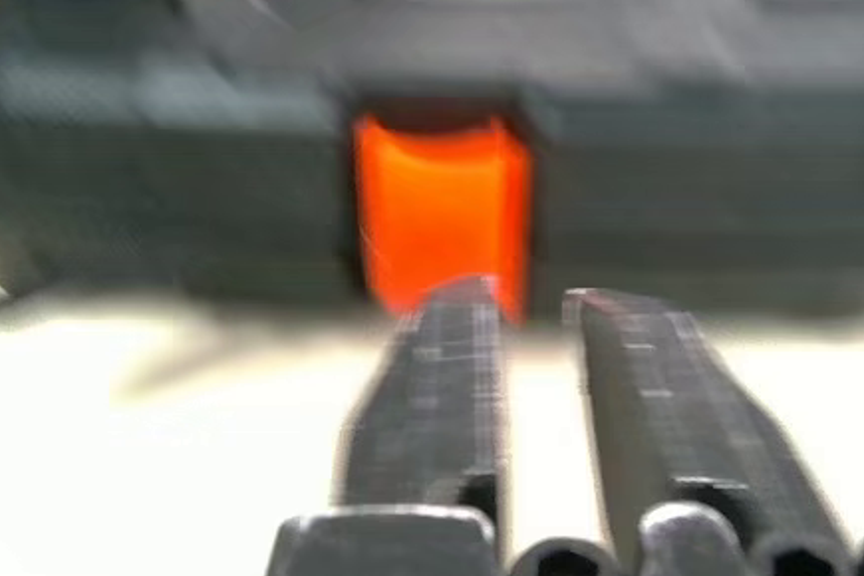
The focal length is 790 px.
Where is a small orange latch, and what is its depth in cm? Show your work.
Position in the image: (443, 199)
Edges: (361, 216), (527, 218)
Size in pixels = √((527 - 361)² + (218 - 216)²) = 166 px
Real size ≈ 3.5 cm
Depth = focal length · real size / size in pixels = 790 · 3.5 / 166 = 16.7 cm
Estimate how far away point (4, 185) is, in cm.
16.3
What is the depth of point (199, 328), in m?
0.192
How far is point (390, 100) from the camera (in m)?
0.154
